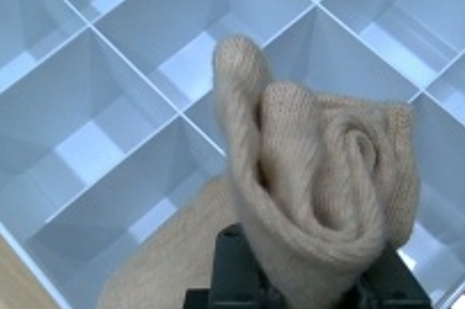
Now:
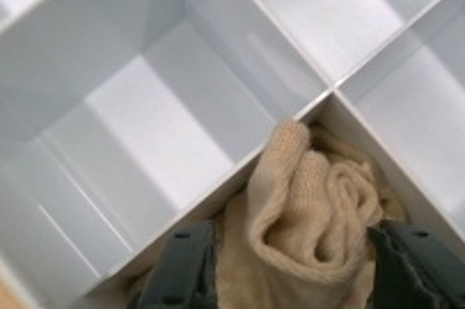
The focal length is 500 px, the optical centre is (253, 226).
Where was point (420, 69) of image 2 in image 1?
hidden
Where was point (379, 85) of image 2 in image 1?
hidden
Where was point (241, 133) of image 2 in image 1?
hidden
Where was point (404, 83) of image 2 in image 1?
hidden
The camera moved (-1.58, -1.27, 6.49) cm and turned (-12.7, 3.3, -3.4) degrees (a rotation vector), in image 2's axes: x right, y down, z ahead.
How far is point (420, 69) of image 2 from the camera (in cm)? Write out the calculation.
Match in image 1: hidden, so can't triangulate
Depth by eye ≈ 17.9 cm
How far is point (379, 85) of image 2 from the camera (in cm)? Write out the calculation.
Match in image 1: hidden, so can't triangulate
Depth by eye ≈ 17.7 cm
